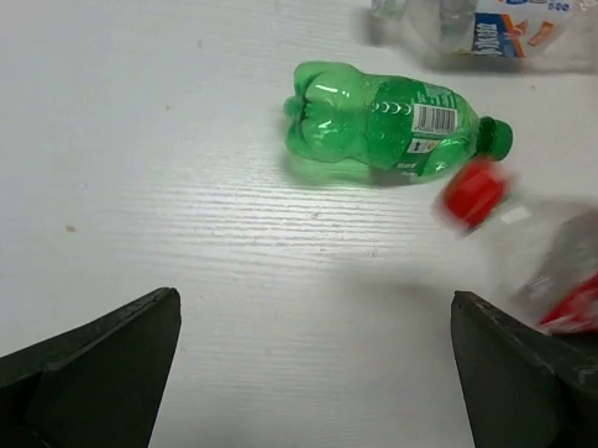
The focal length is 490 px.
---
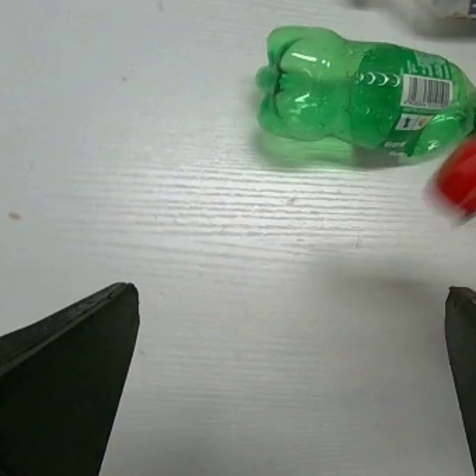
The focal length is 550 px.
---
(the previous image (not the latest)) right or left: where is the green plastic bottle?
right

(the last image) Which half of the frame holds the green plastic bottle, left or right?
right

